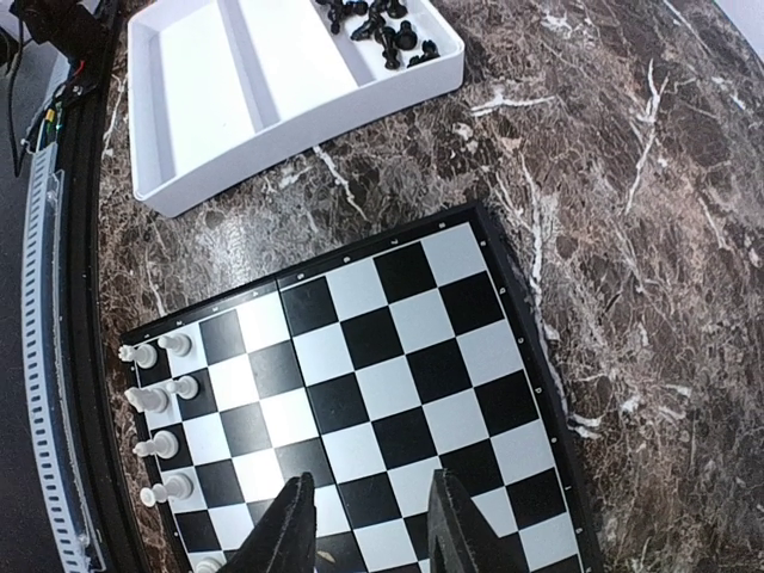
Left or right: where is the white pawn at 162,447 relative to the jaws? Left.
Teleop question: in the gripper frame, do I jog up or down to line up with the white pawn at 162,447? Down.
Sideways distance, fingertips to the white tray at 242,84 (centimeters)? Left by 10.8 centimeters.
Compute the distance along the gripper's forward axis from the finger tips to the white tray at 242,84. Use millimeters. 282 millimeters.
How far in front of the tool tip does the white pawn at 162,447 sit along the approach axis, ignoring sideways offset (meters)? 0.107 meters.
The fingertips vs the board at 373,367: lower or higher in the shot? Lower.
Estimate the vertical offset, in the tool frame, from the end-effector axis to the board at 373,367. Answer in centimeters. Down by 5.8 centimeters.
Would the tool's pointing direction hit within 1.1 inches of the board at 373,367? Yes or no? No.
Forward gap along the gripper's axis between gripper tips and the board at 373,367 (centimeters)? 13.4 centimeters.
